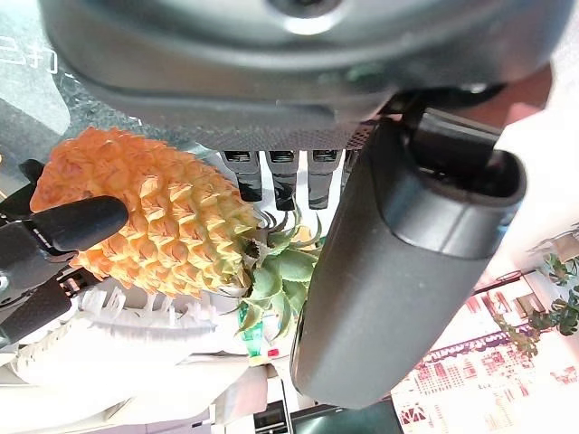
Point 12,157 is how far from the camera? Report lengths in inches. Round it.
12
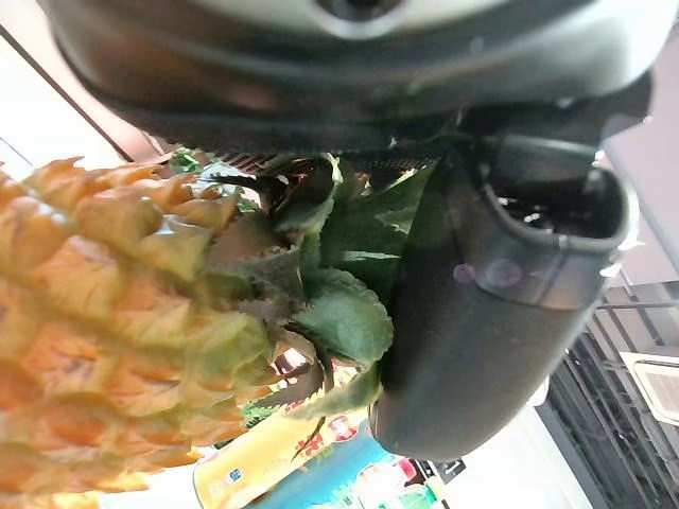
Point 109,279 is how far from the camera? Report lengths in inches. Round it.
3
